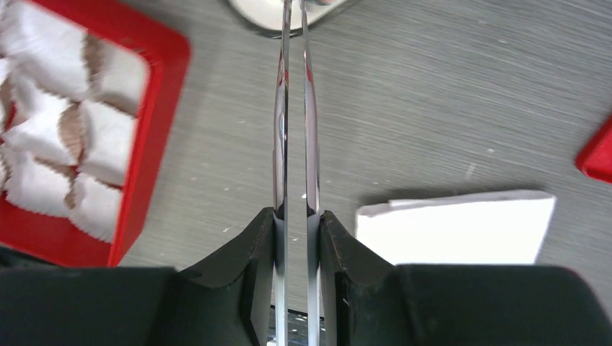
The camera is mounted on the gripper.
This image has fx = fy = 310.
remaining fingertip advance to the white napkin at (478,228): 6.7 cm
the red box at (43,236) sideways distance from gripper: left by 26.7 cm
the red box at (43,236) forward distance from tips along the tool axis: 7.8 cm
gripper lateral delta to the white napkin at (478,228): right by 16.9 cm
